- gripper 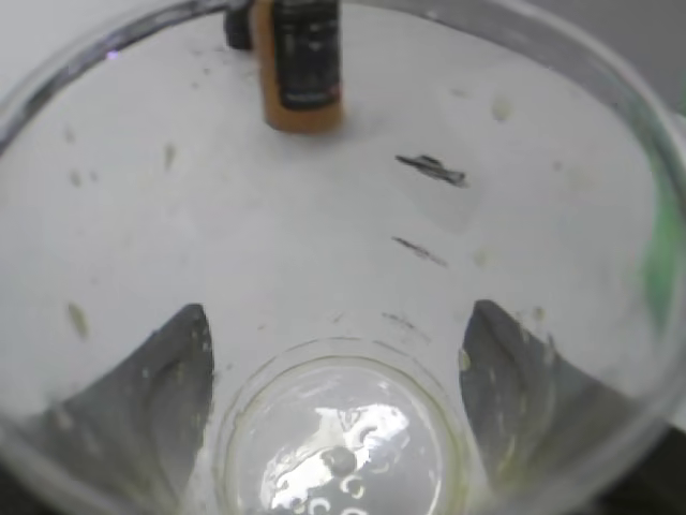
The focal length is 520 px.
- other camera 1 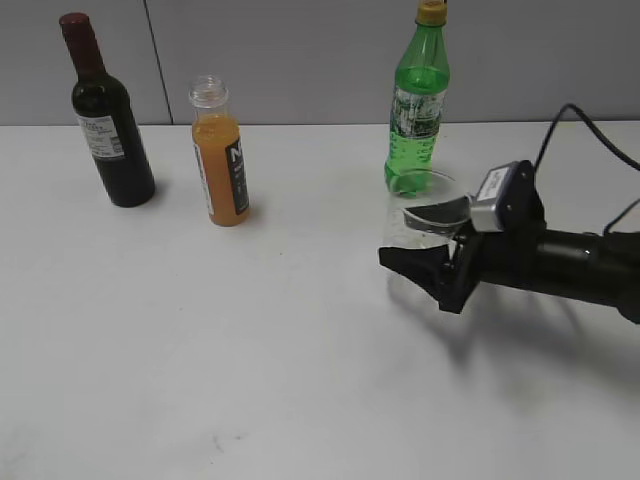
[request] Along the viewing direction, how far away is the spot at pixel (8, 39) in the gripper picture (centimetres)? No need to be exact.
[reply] Roughly 29 centimeters.
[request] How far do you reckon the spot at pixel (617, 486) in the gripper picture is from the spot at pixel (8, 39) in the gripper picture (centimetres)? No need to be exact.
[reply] Looks like 34 centimeters.
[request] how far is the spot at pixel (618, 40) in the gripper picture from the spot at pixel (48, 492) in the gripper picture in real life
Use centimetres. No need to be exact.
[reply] Around 39 centimeters, point to point.
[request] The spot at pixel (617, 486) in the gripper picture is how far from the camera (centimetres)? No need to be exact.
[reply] I'd estimate 6 centimeters.
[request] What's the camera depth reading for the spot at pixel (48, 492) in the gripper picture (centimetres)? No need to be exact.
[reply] Looks like 6 centimeters.
